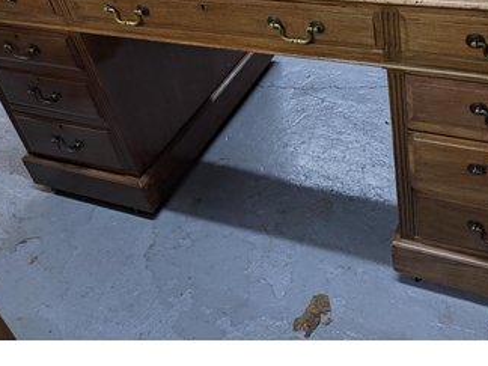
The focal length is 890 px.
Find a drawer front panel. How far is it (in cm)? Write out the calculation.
Location: (225, 21)
Endpoints: (68, 6), (375, 33)
Size in the image = √((375 − 68)² + (33 − 6)²) = 308 px
Real size ≈ 66.8 cm
Depth = focal length × real size / size in the image = 890 × 66.8 / 308 = 193.0 cm
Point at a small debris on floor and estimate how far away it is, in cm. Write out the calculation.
Location: (314, 315)
Endpoints: (300, 330), (327, 295)
Size in the image = √((327 − 300)² + (330 − 295)²) = 44 px
Real size ≈ 10.4 cm
Depth = focal length × real size / size in the image = 890 × 10.4 / 44 = 210.4 cm
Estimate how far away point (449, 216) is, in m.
2.016
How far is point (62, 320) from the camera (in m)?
2.172
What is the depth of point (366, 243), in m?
2.256
